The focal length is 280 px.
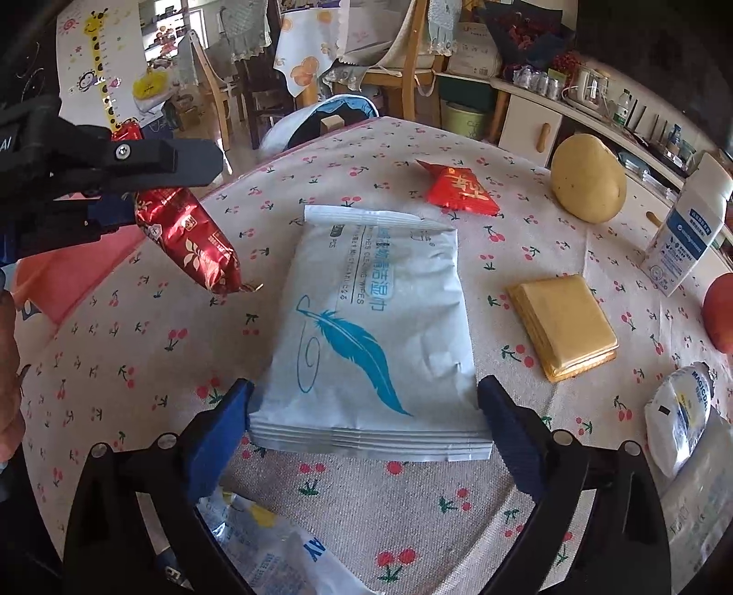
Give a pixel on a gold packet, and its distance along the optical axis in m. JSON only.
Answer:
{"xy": [564, 325], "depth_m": 0.123}

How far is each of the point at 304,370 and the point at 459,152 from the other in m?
0.275

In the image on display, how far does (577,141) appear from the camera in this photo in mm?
164

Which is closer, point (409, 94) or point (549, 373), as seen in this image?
point (549, 373)

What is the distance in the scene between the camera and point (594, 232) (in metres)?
0.187

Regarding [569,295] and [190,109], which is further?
[190,109]

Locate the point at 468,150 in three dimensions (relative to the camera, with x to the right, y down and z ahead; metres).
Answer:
(0.112, -0.170, 0.268)

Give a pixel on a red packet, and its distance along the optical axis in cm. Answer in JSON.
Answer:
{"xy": [460, 188], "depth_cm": 17.8}

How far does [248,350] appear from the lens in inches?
5.07

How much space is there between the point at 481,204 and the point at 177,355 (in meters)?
0.215

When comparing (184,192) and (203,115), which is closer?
(184,192)

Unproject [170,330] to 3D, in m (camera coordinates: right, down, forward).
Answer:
(-0.116, 0.016, 0.135)

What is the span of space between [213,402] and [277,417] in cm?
4.5

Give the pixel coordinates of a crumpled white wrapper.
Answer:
(678,417)

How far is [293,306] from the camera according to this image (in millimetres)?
121

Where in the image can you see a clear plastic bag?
[275,549]

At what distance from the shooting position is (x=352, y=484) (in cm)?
9.3

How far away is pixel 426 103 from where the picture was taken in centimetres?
125.5

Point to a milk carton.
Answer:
[691,229]

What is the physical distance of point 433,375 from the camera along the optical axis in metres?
0.101

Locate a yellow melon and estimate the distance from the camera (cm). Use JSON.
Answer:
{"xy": [588, 180], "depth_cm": 16.4}

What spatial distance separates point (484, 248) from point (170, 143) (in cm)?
17.6

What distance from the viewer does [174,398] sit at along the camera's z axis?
0.365ft
